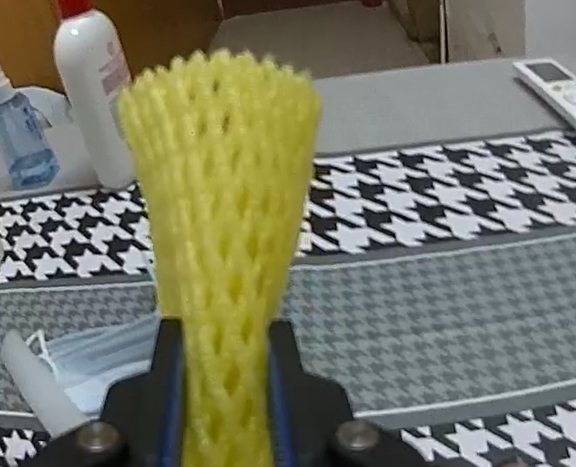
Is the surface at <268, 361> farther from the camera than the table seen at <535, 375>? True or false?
False.

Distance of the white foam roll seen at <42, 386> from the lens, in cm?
Roughly 24.6 cm.

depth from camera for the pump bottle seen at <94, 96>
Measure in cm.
Roughly 37.9 cm.

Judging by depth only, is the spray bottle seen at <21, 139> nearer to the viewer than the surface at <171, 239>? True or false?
False.

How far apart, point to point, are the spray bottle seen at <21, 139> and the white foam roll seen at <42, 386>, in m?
Roughly 0.283 m.

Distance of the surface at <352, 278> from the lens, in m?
Roughly 0.305 m.

